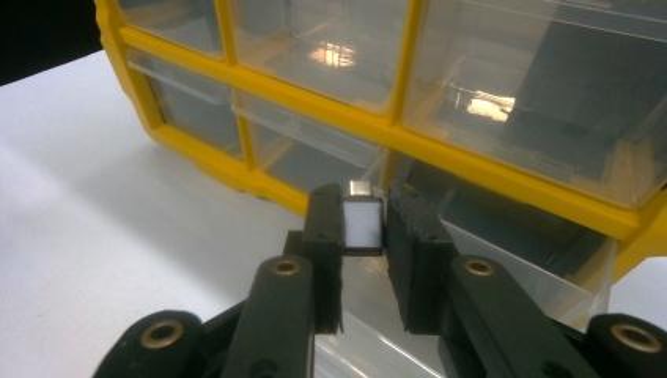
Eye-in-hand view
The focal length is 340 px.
Please compute the straight-line distance between the point at (246,189) and the point at (202,87). Answer in cm.
Answer:
about 9.3 cm
Please compute the straight-line distance between the point at (293,216) and the point at (648,81). Answer in cm.
Answer:
about 23.7 cm
Please compute the straight-line distance between the point at (524,156) and the point at (423,161). Answer in cm.
Answer:
about 5.2 cm
In terms of depth, which comes first from the camera: the point at (648,81) or the point at (246,189)?
Answer:
the point at (648,81)
What's the range from the camera to the point at (524,156) in cm?
Answer:
about 15.9 cm
In terms of distance to the camera, which is greater: the point at (202,87) or the point at (293,216)?
Answer:
the point at (293,216)
